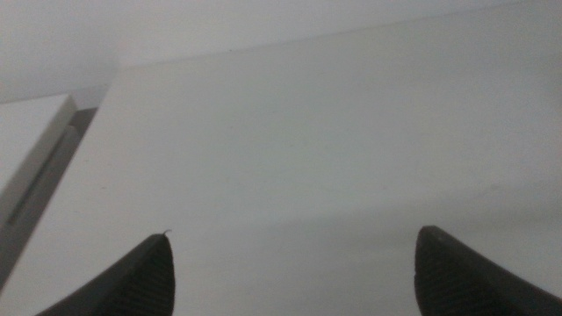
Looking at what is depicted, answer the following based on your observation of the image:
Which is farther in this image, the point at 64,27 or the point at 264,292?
the point at 64,27

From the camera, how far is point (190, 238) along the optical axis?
330 mm

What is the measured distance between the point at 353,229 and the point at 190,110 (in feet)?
0.911

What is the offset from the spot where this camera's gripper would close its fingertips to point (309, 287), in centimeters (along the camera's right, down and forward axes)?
(1.6, 5.9, 15.8)

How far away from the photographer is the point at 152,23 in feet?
1.902

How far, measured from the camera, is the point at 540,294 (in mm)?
79

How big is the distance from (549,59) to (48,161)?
0.618 meters

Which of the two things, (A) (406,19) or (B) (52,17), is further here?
(A) (406,19)

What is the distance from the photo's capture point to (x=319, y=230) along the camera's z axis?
1.034 feet

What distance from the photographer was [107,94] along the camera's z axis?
1.862 ft

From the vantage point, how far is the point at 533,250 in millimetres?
273

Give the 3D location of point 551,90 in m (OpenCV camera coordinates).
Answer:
(0.285, -0.071, 0.421)

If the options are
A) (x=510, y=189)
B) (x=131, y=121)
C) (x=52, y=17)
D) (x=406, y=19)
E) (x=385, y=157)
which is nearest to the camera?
(x=510, y=189)

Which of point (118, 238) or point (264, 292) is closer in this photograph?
point (264, 292)

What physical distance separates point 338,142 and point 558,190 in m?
0.187

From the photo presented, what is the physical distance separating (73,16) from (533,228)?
0.602 meters

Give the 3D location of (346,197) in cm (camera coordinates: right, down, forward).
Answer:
(5.6, 3.3, 34.0)

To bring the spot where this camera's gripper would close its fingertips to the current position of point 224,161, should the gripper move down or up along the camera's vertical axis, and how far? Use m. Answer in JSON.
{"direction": "up", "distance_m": 0.028}

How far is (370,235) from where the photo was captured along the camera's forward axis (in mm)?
304

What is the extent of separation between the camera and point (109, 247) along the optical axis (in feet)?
1.102

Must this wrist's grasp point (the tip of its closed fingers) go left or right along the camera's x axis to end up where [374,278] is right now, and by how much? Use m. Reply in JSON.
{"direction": "right", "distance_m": 0.061}

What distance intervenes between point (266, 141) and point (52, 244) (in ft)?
0.717

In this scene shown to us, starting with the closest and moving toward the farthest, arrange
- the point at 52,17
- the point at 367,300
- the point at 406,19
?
the point at 367,300
the point at 52,17
the point at 406,19

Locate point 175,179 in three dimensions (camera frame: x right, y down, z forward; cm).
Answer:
(-10.4, 2.1, 39.3)

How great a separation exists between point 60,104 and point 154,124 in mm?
168

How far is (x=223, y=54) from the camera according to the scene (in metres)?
0.618

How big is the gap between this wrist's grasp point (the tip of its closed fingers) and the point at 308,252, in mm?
186
